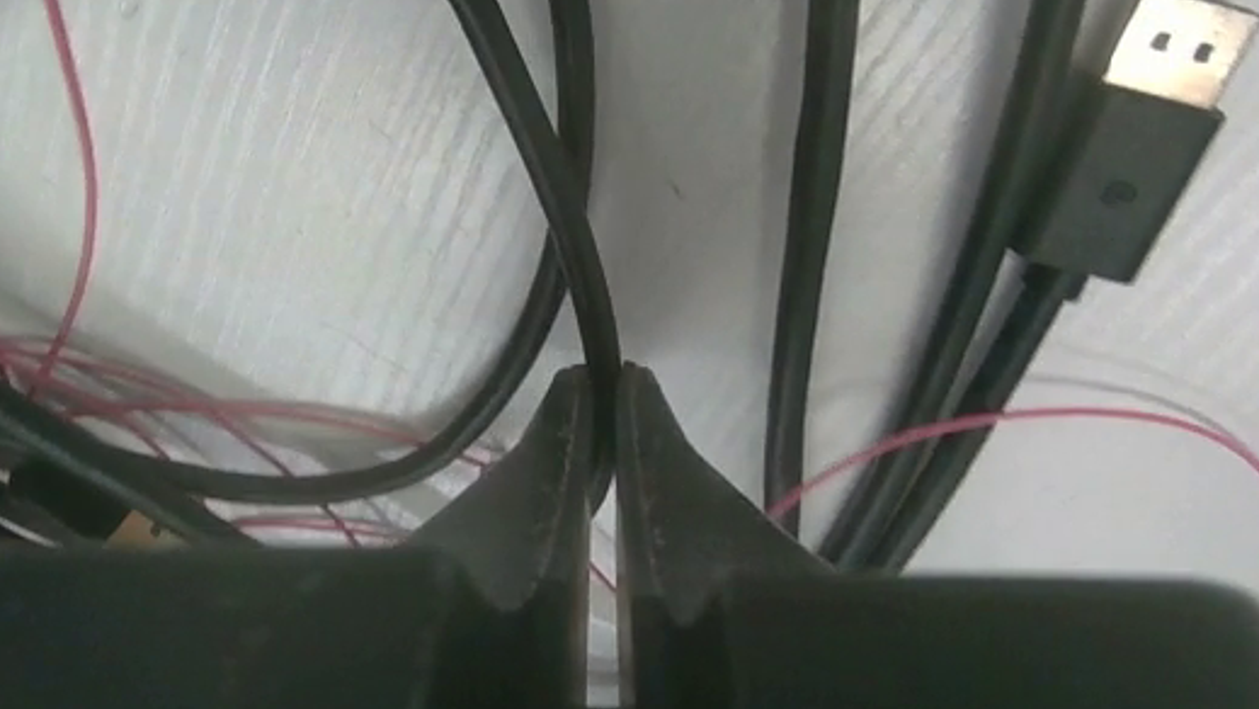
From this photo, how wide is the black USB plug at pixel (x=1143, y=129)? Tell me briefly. About 18 mm, judging by the image.
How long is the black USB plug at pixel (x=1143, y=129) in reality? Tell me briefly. About 41 mm, I think.
